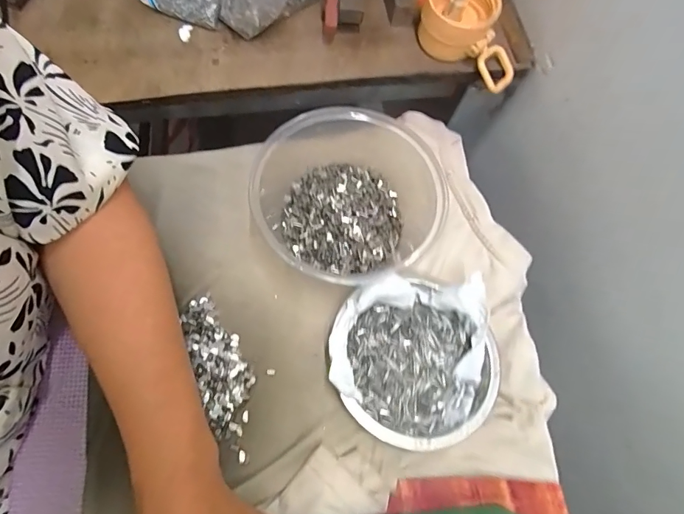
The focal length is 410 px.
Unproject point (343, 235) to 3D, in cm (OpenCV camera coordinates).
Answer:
(0.0, -1.8, 34.3)

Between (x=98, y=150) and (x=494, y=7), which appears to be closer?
(x=98, y=150)

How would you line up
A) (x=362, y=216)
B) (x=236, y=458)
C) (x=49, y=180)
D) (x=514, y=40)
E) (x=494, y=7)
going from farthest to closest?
(x=514, y=40)
(x=494, y=7)
(x=362, y=216)
(x=236, y=458)
(x=49, y=180)

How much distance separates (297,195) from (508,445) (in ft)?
0.822

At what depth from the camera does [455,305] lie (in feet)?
1.089

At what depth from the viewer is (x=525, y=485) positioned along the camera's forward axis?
331 mm

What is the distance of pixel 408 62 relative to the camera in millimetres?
400

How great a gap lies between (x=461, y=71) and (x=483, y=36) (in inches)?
1.76

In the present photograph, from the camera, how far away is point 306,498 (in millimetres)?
283

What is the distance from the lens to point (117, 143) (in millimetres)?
241

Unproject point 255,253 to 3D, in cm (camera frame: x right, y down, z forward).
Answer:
(-7.6, -0.4, 35.2)

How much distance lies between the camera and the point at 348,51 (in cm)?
40.4

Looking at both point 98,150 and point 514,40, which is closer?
point 98,150

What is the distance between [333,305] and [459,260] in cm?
11.8

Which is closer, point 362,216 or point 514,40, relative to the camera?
point 362,216

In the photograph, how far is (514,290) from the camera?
36.5cm

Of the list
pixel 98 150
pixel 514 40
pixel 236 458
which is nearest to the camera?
pixel 98 150

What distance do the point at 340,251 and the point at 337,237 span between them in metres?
0.013

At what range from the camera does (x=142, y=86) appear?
0.365m

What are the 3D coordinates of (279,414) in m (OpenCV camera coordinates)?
(-0.048, 0.117, 0.315)

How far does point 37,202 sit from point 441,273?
300 millimetres

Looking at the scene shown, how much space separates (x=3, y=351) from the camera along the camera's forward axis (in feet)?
0.688

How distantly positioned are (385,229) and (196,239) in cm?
16.3
